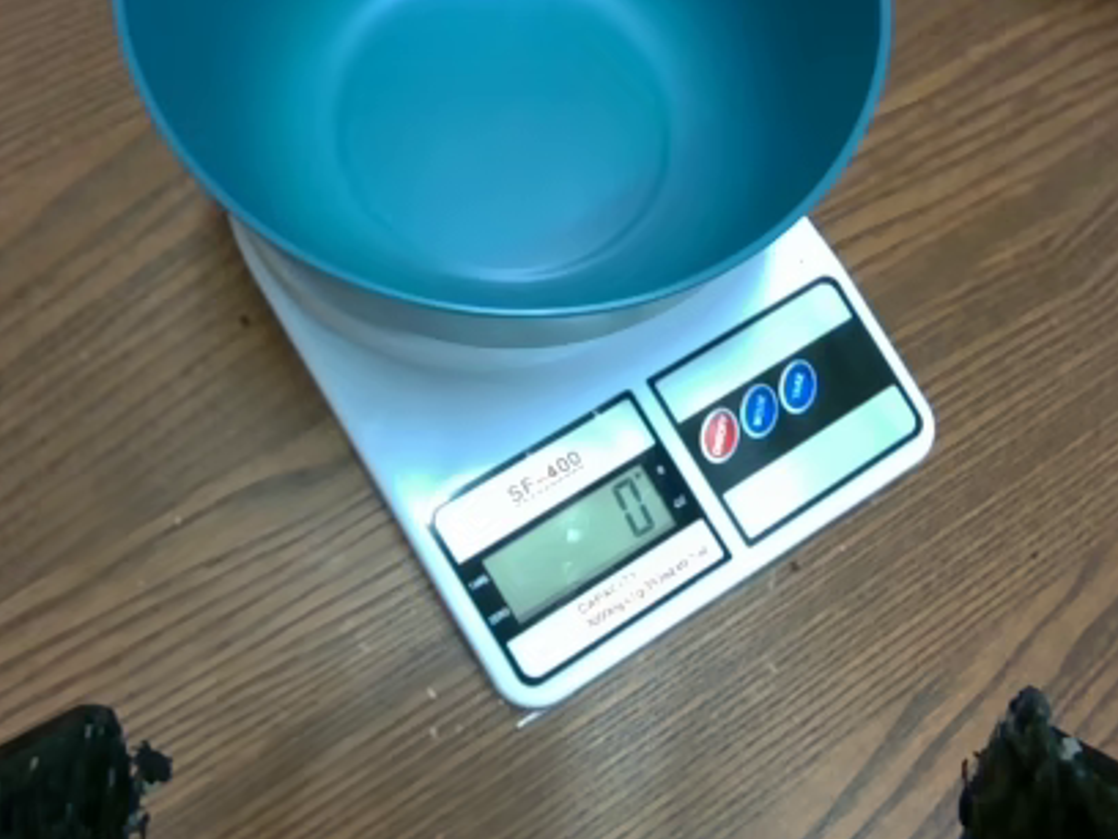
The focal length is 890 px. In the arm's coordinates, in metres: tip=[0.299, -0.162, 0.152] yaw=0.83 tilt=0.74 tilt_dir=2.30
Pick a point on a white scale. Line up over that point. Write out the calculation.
White scale: pixel (606, 470)
Spot straight below the gripper: (514, 724)
Offset right in the image ~ 0.024 m
Offset up in the image ~ 0.069 m
Image right, in the arm's axes = (cos(yaw), sin(yaw)) = (cos(0.83), sin(0.83)) = (0.675, 0.738)
Image up, in the arm's axes = (-sin(yaw), cos(yaw)) = (-0.738, 0.675)
Move = offset right * image right + offset up * image up = 0.024 * (0.675, 0.738) + 0.069 * (-0.738, 0.675) = (-0.035, 0.064) m
Target = tip + move = (0.299, -0.162) + (-0.035, 0.064) = (0.264, -0.098) m
Distance to move = sqrt((-0.035)**2 + 0.064**2) = 0.073 m
Lined up before the move (within 0.02 m)? 0.073 >= 0.02, so no
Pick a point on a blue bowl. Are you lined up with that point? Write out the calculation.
Blue bowl: pixel (522, 130)
Spot straight below the gripper: (514, 724)
Offset right in the image ~ -0.003 m
Offset up in the image ~ 0.160 m
Image right, in the arm's axes = (cos(yaw), sin(yaw)) = (cos(0.83), sin(0.83)) = (0.675, 0.738)
Image up, in the arm's axes = (-sin(yaw), cos(yaw)) = (-0.738, 0.675)
Move = offset right * image right + offset up * image up = -0.003 * (0.675, 0.738) + 0.160 * (-0.738, 0.675) = (-0.120, 0.106) m
Target = tip + move = (0.299, -0.162) + (-0.120, 0.106) = (0.179, -0.056) m
Distance to move = sqrt((-0.120)**2 + 0.106**2) = 0.160 m
Lined up (within 0.02 m)? 0.160 >= 0.02, so no
